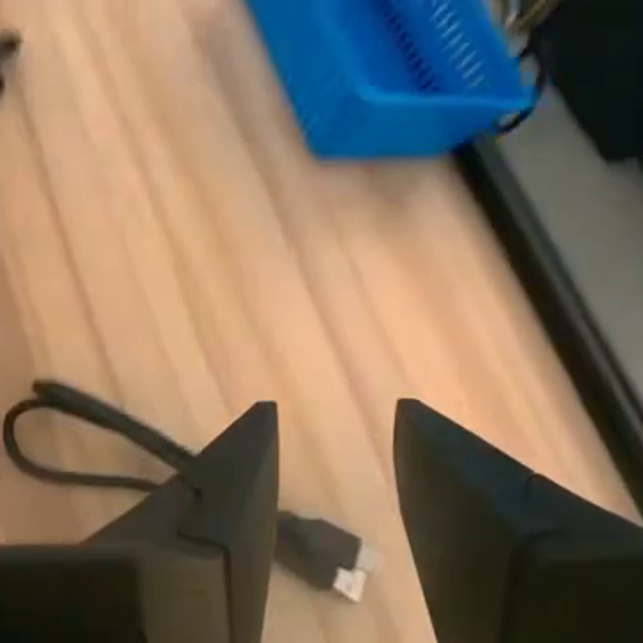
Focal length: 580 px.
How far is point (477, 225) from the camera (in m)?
0.322
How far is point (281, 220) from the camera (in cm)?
26.5
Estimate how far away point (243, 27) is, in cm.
30.8
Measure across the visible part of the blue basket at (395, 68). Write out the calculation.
Real span ~ 12.2 cm
Edge pixels: (281, 78), (522, 78)
Span in pixels = 522 - 281 = 241 px
